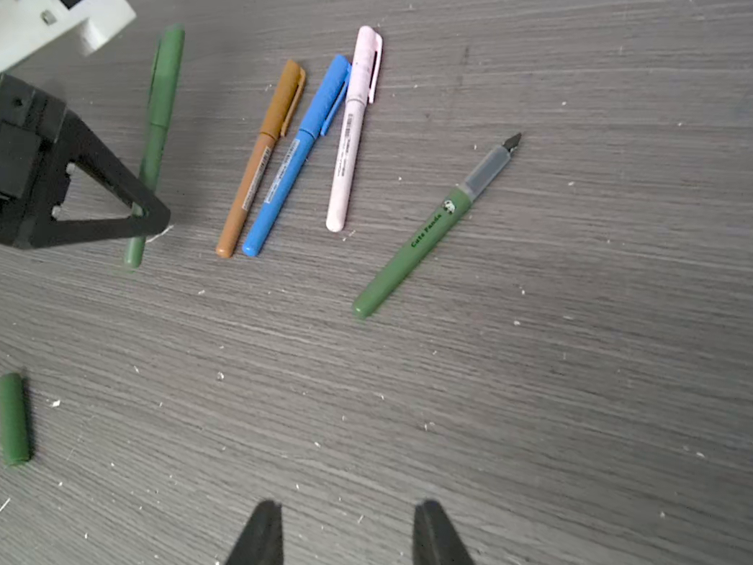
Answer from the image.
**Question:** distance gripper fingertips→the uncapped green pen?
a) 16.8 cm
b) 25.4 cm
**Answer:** a

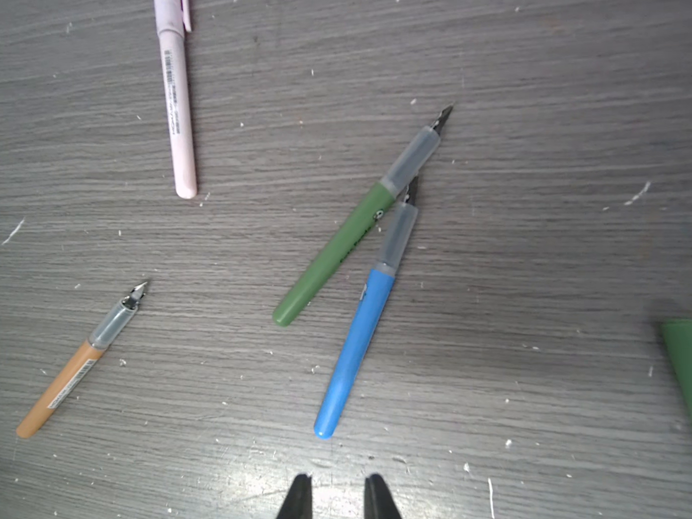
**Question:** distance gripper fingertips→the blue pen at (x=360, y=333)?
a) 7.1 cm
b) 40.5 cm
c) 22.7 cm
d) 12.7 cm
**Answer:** a

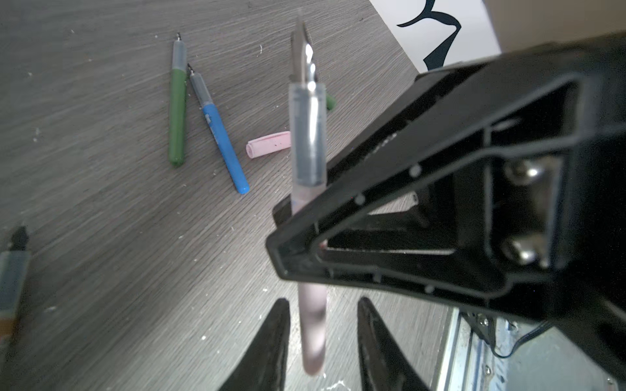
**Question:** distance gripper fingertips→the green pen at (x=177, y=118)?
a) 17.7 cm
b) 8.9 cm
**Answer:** a

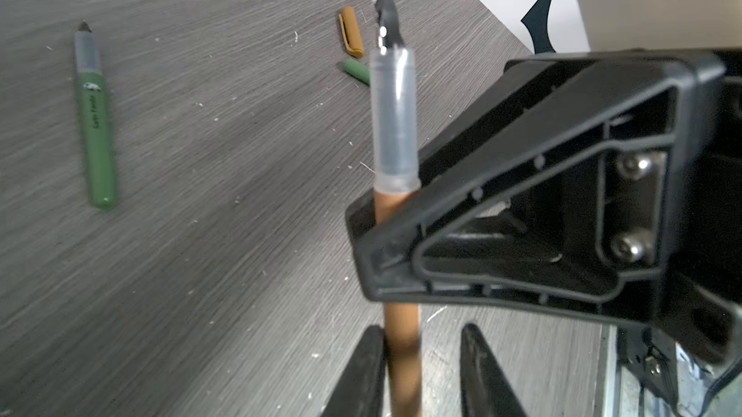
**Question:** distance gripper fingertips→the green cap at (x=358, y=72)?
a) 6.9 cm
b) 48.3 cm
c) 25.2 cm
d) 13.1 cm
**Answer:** c

